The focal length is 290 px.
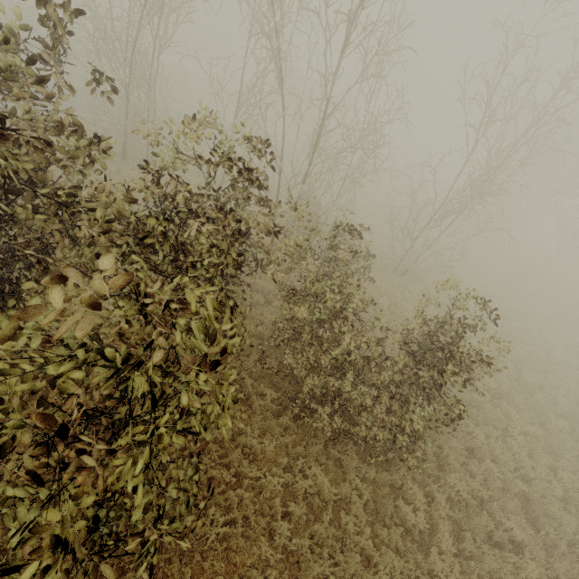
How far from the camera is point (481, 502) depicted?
8.18 m

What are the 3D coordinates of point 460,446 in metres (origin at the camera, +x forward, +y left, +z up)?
(9.00, -5.33, -4.88)

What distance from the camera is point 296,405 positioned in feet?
25.5

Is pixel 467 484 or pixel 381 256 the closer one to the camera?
pixel 467 484

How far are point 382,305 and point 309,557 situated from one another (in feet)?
33.5

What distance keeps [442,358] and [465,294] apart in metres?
1.43

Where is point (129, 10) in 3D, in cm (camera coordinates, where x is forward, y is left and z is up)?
(1228, 677, 1184)

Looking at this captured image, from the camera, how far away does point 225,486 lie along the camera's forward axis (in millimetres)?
6395

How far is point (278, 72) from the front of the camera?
9.79 meters

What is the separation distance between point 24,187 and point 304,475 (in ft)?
25.2

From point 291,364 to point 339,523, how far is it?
12.1 ft

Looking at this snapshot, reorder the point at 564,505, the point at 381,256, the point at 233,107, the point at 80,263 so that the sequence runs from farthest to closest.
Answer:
the point at 233,107 > the point at 381,256 > the point at 564,505 > the point at 80,263

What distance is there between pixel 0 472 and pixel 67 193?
5275mm

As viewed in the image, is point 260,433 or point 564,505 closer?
point 260,433

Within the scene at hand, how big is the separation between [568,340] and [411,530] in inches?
716

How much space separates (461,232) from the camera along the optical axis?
16.0m

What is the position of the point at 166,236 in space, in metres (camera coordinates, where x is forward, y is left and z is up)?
(2.80, 1.20, 0.51)

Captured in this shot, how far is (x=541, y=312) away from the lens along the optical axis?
1983cm

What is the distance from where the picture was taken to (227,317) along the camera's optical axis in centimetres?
299

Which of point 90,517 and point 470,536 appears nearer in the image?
point 90,517

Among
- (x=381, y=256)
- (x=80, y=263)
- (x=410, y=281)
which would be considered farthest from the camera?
(x=381, y=256)

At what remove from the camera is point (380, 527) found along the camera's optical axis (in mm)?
6746
